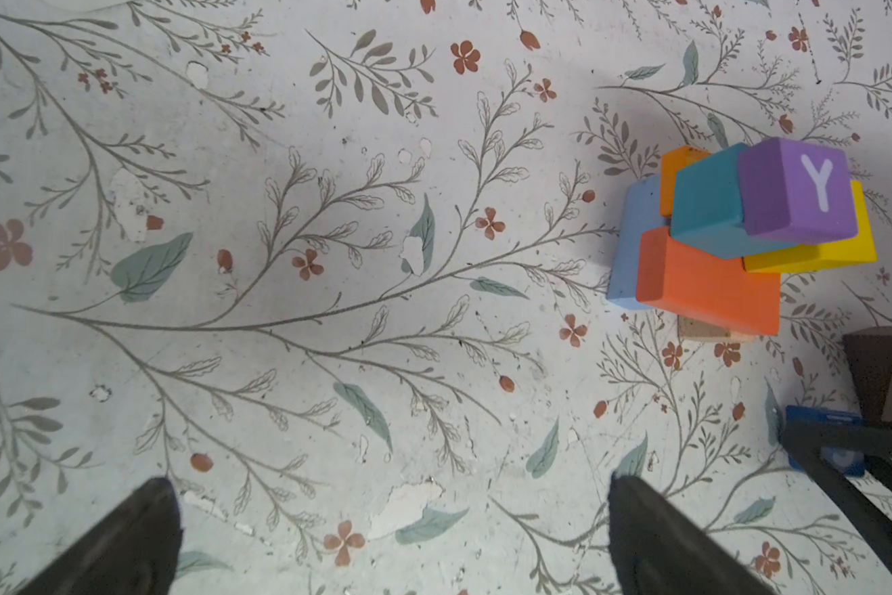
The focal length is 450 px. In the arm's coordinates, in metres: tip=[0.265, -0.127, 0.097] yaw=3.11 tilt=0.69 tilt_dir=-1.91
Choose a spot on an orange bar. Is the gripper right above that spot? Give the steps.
Orange bar: pixel (696, 285)
Spot straight below the gripper: (337, 422)
Gap right in the image ~ 0.139 m
Gap up in the image ~ 0.051 m
Image right, in the arm's axes = (cos(yaw), sin(yaw)) = (cos(3.11), sin(3.11)) = (-1.000, 0.032)
Image up, in the arm's axes = (-sin(yaw), cos(yaw)) = (-0.032, -1.000)
Move = gap right * image right + gap up * image up = 0.139 * (-1.000, 0.032) + 0.051 * (-0.032, -1.000) = (-0.141, -0.047) m
New position = tip + move = (0.265, -0.127) + (-0.141, -0.047) = (0.124, -0.174) m
Distance to move = sqrt((-0.141)**2 + (-0.047)**2) = 0.149 m
Lined up (within 0.02 m)? 0.149 >= 0.02, so no
